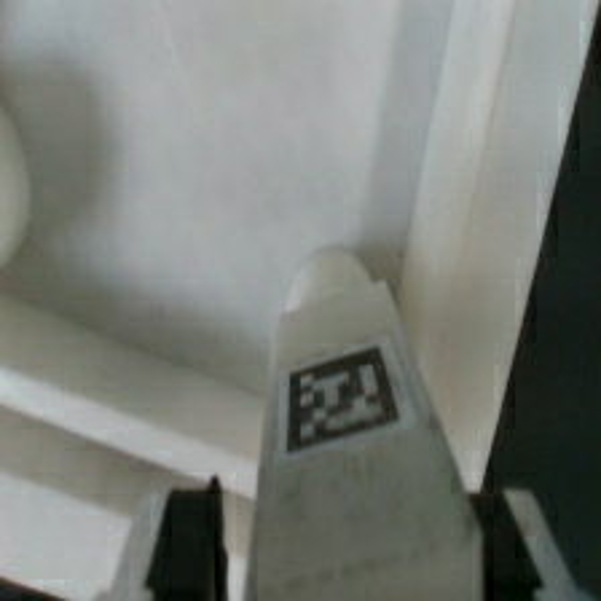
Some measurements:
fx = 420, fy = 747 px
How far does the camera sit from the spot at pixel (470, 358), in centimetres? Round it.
That's 12cm.
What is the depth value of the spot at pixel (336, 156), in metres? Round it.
0.13m.
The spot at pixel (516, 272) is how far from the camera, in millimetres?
113mm.
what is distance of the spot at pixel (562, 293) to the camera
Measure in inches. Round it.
Estimated at 6in.
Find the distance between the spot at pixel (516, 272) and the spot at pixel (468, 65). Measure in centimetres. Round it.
The distance is about 3cm.
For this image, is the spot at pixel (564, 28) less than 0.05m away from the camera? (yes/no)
no
